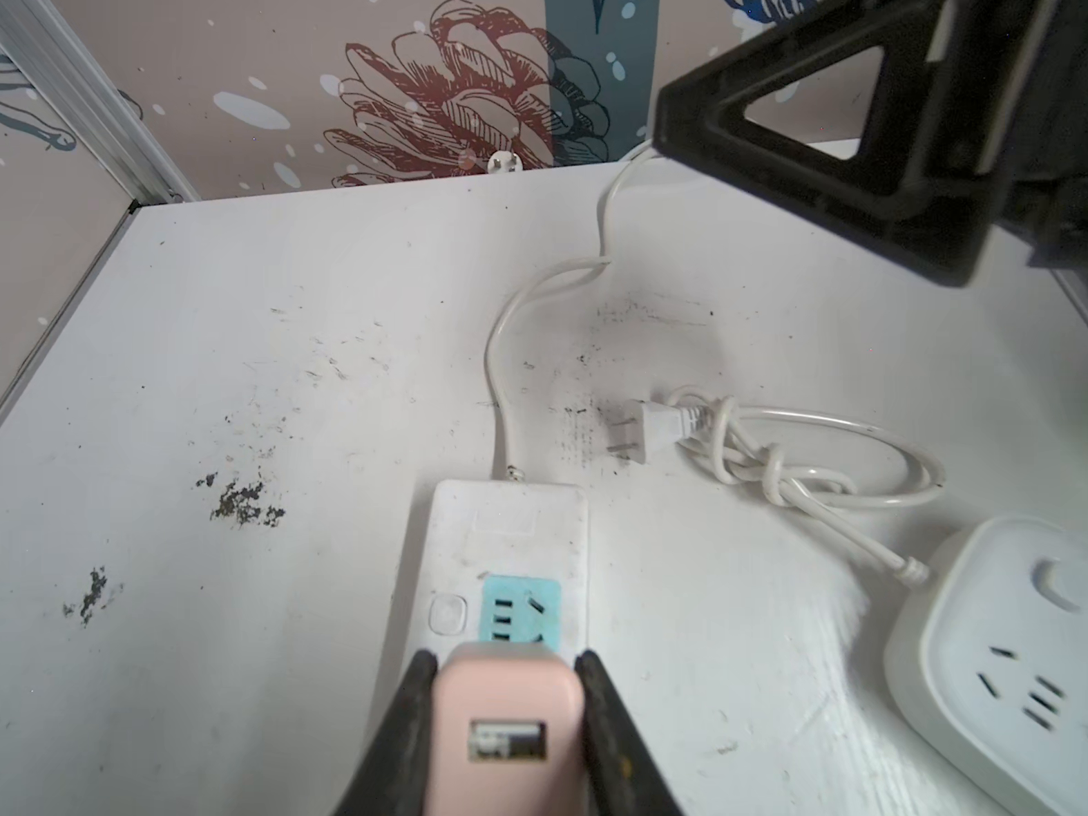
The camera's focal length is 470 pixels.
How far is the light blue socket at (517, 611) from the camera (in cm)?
20.0
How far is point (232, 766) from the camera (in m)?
0.215
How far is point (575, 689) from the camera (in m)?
0.078
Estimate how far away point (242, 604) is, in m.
0.251
